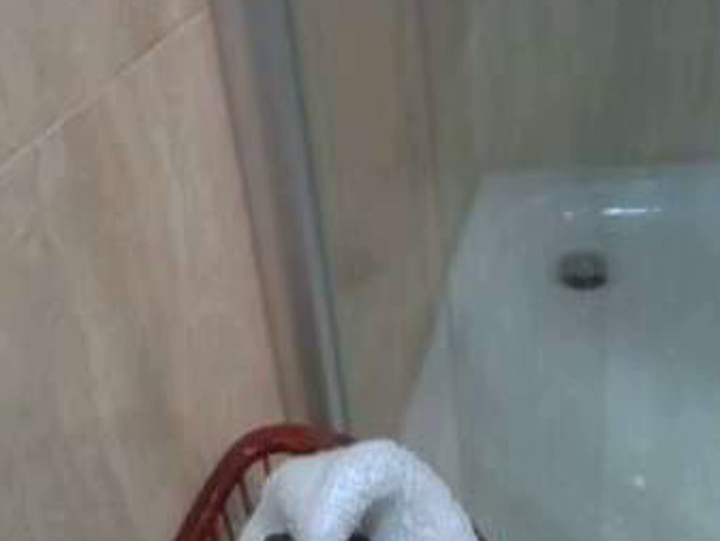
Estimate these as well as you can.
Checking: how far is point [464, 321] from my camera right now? around 48.7 cm
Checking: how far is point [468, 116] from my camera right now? around 44.0 cm
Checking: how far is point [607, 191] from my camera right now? around 43.5 cm
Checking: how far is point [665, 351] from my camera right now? around 45.5 cm
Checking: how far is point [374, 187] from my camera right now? around 45.9 cm
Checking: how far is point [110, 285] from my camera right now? around 33.3 cm
